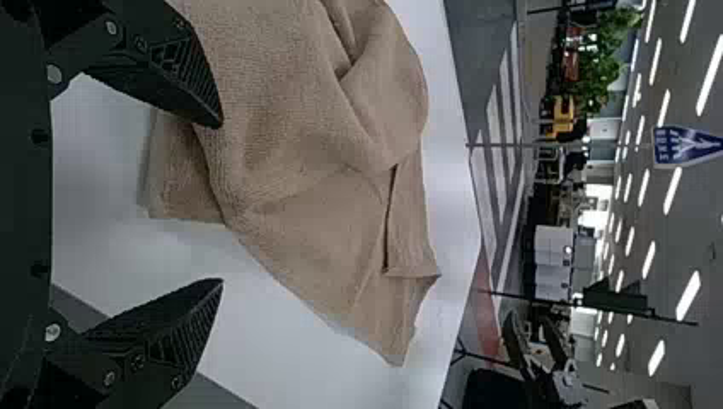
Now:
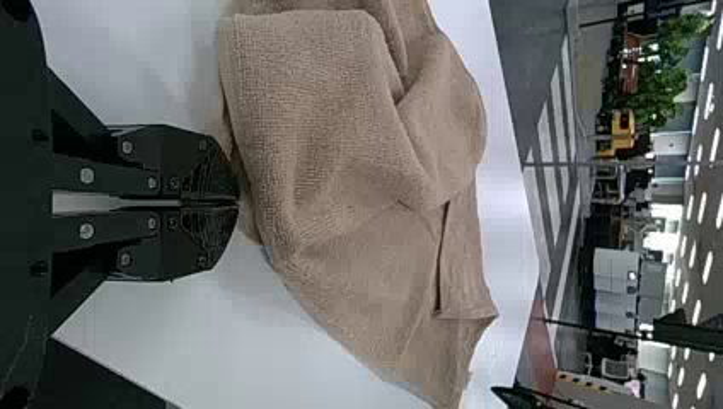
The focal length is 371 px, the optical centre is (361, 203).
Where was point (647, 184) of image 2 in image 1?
[583, 166]
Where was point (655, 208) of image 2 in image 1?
[589, 188]
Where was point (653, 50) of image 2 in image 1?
[592, 40]
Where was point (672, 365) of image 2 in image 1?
[598, 329]
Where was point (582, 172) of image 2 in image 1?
[526, 154]
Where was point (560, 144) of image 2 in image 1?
[507, 126]
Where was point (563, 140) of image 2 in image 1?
[510, 123]
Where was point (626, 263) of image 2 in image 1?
[563, 238]
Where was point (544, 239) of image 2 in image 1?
[491, 217]
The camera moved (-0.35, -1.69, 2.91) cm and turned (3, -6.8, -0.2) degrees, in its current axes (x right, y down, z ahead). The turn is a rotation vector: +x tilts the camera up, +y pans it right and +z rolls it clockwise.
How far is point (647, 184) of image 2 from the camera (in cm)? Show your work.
Same point in image 1: (583, 166)
Lens distortion: small
With the camera's turn undone = (583, 166) rotated by (-3, 6.8, 0.2) degrees = (647, 184)
Disparity in x = 647 - 647 = 0 px, too small to triangulate
Depth by eye ≈ 875.6 cm
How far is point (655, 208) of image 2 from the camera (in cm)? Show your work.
Same point in image 1: (589, 188)
Lens distortion: small
With the camera's turn undone = (589, 188) rotated by (-3, 6.8, 0.2) degrees = (655, 208)
Disparity in x = 655 - 655 = 0 px, too small to triangulate
Depth by eye ≈ 860.5 cm
